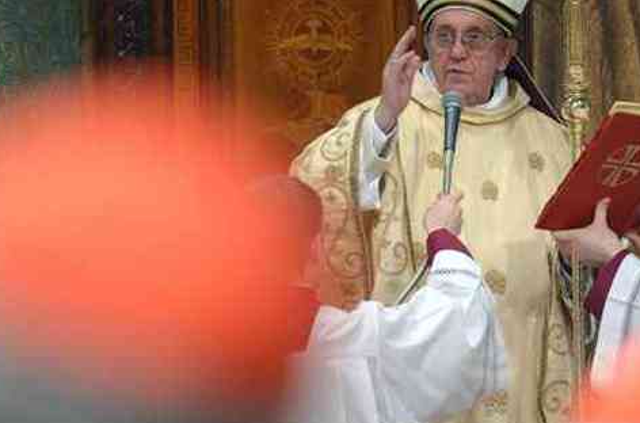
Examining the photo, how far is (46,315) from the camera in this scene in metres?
4.70

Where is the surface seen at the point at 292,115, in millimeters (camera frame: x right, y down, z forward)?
(-115, -395, 16375)

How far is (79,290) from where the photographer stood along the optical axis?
4765 mm

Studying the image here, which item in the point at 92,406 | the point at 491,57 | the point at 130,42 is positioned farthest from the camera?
the point at 130,42

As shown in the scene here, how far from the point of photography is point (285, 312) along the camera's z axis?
23.4 ft

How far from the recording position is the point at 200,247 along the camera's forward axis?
16.8 feet

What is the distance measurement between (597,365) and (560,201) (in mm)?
437

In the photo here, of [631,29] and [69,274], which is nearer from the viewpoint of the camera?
[69,274]

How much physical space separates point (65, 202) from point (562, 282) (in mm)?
6405

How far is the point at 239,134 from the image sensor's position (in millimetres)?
16174

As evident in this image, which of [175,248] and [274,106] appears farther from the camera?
[274,106]

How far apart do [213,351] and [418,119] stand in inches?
244

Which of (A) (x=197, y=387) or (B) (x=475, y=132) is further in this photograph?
(B) (x=475, y=132)

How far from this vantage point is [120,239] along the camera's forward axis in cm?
491

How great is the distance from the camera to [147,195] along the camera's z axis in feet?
16.2

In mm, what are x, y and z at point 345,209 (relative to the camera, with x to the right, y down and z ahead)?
(69, -6, 10930)

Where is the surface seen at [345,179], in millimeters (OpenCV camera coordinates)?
(69, -87, 10875)

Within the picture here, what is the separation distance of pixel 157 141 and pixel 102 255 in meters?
1.56

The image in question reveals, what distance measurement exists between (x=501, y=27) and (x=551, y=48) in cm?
518

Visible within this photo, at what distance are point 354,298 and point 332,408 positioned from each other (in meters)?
2.04

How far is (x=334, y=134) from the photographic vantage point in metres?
11.0

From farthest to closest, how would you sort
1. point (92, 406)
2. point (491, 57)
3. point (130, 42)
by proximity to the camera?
point (130, 42) > point (491, 57) > point (92, 406)

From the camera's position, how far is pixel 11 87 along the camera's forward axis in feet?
48.4
